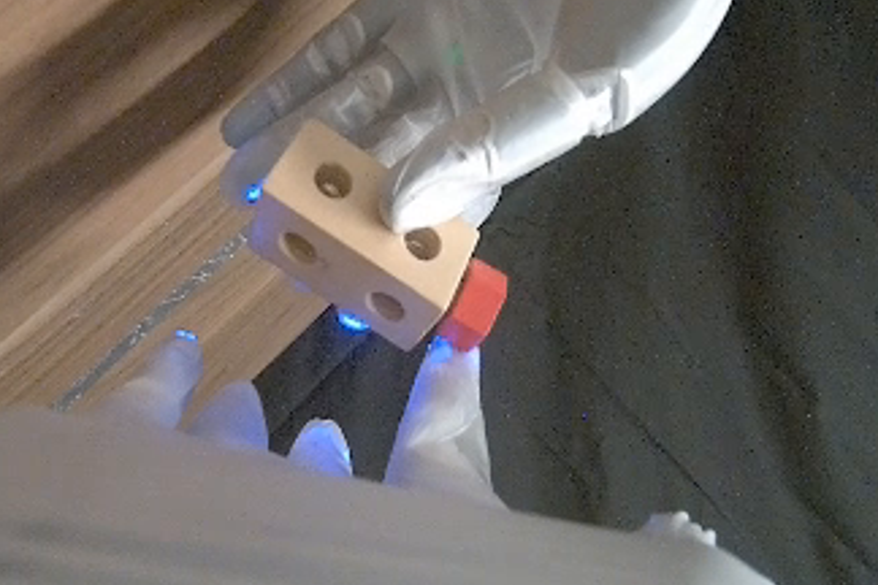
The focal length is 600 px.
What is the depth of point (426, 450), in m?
0.124
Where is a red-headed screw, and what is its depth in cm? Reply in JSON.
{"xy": [475, 301], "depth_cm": 16.0}
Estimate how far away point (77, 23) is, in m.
0.201
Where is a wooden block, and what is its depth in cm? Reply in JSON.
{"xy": [361, 236], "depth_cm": 15.4}
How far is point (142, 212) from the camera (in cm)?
29.8
